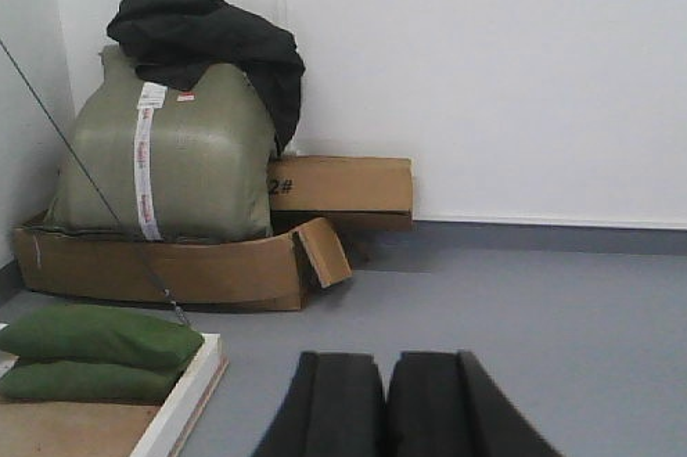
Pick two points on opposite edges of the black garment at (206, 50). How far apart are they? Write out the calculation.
Actual span ~ 60.6 cm
Endpoints: (119, 5), (300, 98)
Span in pixels = sqrt((300 - 119)**2 + (98 - 5)**2) = 203 px
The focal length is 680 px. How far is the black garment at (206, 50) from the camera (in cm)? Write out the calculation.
Distance from the camera = focal length * actual span / span in pixels = 680 * 60.6 / 203 = 203.0 cm
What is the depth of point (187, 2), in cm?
208.7
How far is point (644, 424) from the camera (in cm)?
155.9
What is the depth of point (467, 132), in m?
2.374
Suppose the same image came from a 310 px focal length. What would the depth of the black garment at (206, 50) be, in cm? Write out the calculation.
Distance from the camera = focal length * actual span / span in pixels = 310 * 60.6 / 203 = 92.5 cm
